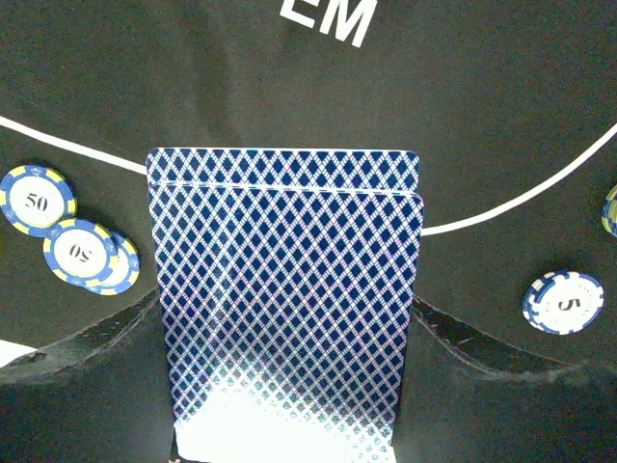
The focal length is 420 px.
| camera-to-spot at x=361, y=422 distance | 4.3 inches. |
| the spot at x=314, y=93 rearward offset from the spot at x=153, y=157 | 4.4 inches. |
| the spot at x=1, y=95 or the spot at x=489, y=237 in front | The spot at x=1, y=95. |
| sensor-to-spot at x=99, y=83 distance | 7.7 inches. |
| camera-to-spot at x=194, y=180 distance | 3.8 inches. |
